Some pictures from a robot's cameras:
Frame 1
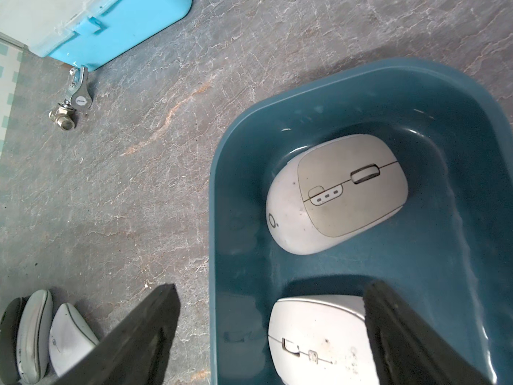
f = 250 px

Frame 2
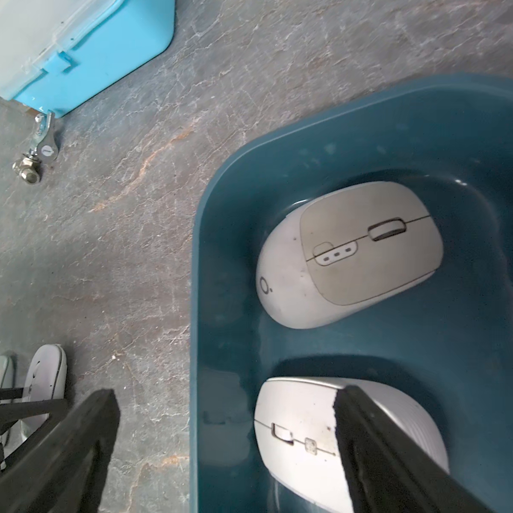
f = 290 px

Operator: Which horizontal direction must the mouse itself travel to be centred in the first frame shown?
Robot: left
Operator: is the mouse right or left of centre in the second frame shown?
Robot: right
